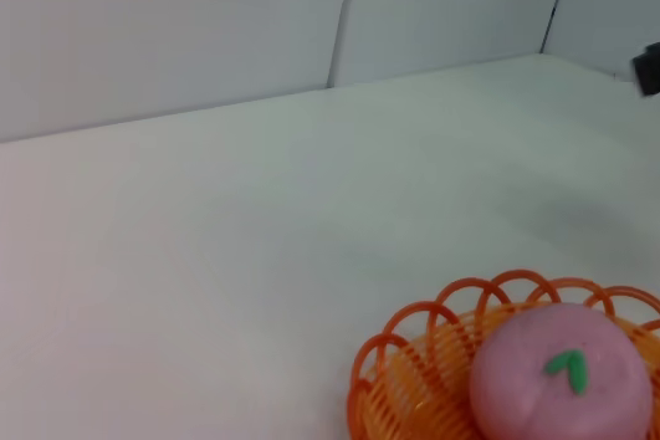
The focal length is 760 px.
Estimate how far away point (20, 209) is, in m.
0.387
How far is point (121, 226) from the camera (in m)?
0.390
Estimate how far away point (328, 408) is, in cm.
29.9
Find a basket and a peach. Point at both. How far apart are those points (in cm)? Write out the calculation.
Basket: pixel (403, 367), depth ≈ 28.9 cm
Peach: pixel (561, 384), depth ≈ 26.5 cm
Gap in the image plane ≈ 5.4 cm
Depth gap = 28.9 − 26.5 = 2.4 cm
Distance = √(gap in the image plane² + depth gap²) = √(5.4² + 2.4²) = 5.9 cm
